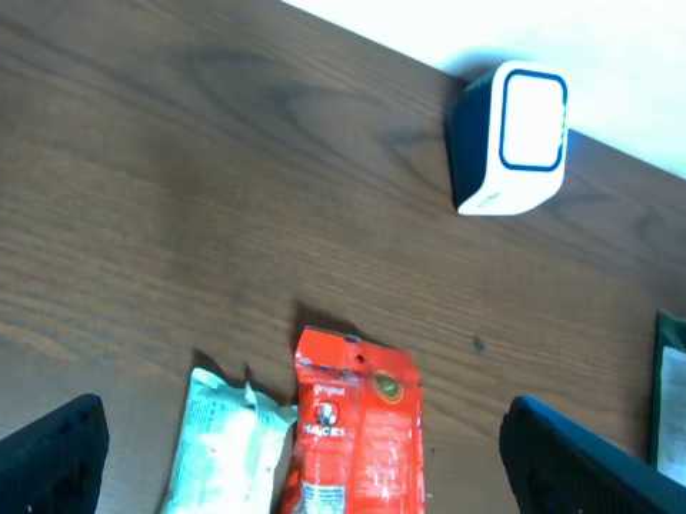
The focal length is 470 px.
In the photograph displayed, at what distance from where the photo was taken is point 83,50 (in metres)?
0.35

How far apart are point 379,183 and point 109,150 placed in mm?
233

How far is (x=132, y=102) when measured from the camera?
355 mm

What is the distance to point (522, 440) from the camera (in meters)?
0.09

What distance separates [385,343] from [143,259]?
8.28 inches

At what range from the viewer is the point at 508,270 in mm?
477

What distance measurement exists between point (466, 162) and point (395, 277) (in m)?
0.13

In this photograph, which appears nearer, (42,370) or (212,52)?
(42,370)

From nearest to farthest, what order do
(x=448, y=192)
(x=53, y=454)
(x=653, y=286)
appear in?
1. (x=53, y=454)
2. (x=448, y=192)
3. (x=653, y=286)

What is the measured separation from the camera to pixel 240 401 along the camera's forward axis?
320mm

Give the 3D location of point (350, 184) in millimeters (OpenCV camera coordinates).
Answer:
(6, -65, 422)

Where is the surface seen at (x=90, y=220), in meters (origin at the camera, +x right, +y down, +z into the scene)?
(-0.186, -0.027, 0.325)

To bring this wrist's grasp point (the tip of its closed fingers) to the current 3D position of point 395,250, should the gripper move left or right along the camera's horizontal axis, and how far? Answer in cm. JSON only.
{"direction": "right", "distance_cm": 5.6}

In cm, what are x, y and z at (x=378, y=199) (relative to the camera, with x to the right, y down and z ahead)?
(3.1, -5.3, 43.1)

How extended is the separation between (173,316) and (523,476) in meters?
0.29

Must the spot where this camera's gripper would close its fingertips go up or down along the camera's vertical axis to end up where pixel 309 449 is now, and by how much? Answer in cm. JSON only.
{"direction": "down", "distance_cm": 10.1}

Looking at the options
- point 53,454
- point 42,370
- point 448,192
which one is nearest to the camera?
point 53,454

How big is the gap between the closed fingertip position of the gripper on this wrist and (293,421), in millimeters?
252

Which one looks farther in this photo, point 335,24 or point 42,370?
point 335,24

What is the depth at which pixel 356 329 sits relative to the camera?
396 mm

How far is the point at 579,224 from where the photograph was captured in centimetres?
53.1

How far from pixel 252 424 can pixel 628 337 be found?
426 millimetres

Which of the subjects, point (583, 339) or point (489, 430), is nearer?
point (489, 430)

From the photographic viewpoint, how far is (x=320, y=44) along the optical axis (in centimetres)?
44.0

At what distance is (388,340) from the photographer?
16.00 inches

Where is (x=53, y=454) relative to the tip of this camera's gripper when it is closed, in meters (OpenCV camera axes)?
(-0.041, 0.001, -0.019)

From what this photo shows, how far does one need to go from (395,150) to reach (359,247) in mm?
106
